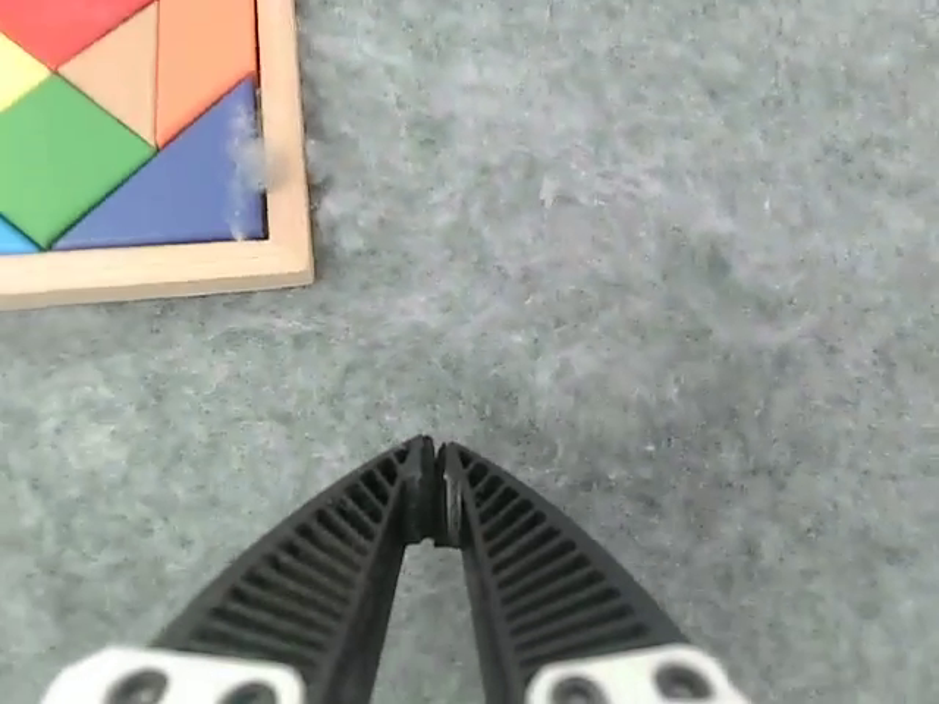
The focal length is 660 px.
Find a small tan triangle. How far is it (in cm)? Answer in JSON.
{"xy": [115, 72], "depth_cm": 16.8}
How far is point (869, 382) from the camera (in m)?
0.176
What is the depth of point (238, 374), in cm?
15.4
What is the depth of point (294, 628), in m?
0.083
